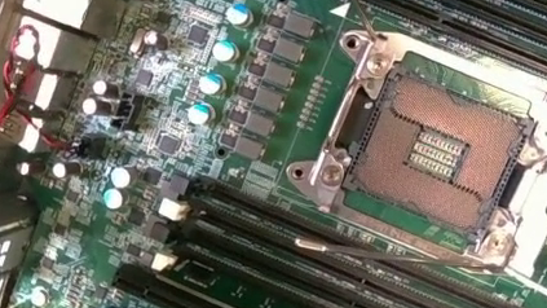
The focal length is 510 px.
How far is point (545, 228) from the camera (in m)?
0.188
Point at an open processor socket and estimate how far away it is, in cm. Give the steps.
Position in the image: (440, 148)
Opposite edges: (403, 249), (480, 62)
Apparent size = √((480 − 403)² + (249 − 62)²) = 202 px
Actual size ≈ 8.0 cm
Depth = focal length × actual size / apparent size = 510 × 8.0 / 202 = 20.2 cm
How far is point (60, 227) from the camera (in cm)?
21.7
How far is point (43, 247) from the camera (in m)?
0.218
